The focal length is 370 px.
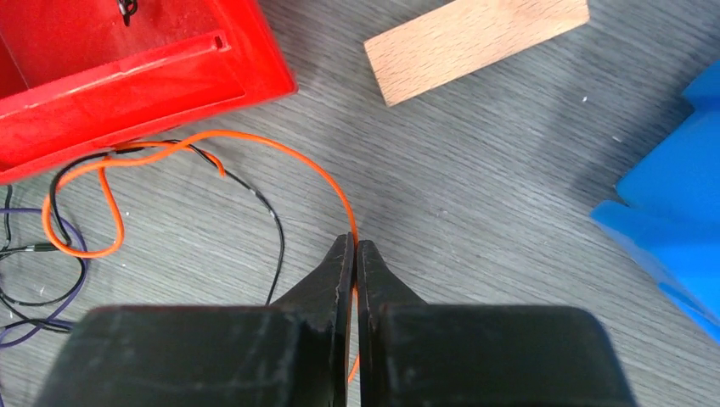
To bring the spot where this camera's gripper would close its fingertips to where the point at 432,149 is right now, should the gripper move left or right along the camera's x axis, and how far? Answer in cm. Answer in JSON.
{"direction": "right", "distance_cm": 3.2}

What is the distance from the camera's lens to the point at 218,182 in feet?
0.521

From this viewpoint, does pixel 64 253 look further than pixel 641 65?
Yes

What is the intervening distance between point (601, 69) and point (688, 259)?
0.080 metres

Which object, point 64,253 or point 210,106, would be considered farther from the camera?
point 64,253

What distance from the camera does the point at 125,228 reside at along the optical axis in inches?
6.53

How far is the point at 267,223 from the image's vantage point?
163 mm

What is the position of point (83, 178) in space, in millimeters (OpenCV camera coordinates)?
(-123, -12, 160)

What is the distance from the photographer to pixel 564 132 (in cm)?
14.8

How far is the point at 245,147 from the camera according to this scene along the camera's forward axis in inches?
6.08

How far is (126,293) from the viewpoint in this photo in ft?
0.573

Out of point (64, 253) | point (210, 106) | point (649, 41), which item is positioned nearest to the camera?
point (210, 106)

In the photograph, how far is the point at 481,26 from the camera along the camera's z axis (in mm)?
127

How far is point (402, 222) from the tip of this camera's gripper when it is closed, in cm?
2.5

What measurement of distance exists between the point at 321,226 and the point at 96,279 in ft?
0.369

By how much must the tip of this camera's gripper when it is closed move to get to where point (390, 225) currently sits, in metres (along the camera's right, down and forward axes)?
(0.015, -0.008, 0.012)

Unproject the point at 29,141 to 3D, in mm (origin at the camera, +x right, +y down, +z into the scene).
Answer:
(-106, -20, 116)

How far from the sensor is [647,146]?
0.487 feet

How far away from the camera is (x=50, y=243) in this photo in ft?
0.553

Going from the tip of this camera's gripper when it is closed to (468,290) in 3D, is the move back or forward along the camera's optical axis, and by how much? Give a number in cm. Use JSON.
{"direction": "forward", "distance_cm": 1.9}

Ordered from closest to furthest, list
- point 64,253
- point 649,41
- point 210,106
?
point 210,106, point 649,41, point 64,253

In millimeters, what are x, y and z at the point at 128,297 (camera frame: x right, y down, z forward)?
(-112, 45, 175)

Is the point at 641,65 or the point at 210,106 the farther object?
the point at 641,65

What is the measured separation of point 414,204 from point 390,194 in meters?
0.012

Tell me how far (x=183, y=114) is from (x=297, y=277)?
0.281ft

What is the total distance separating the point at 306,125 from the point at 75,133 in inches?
3.06

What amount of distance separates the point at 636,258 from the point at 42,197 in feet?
0.807
